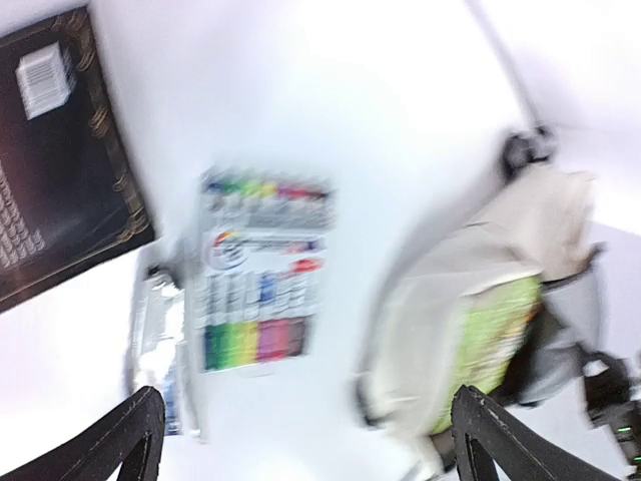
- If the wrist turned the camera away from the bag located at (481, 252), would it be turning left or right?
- Left
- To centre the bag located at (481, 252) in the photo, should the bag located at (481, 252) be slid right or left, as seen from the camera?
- Left
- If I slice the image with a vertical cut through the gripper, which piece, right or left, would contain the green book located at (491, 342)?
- Right
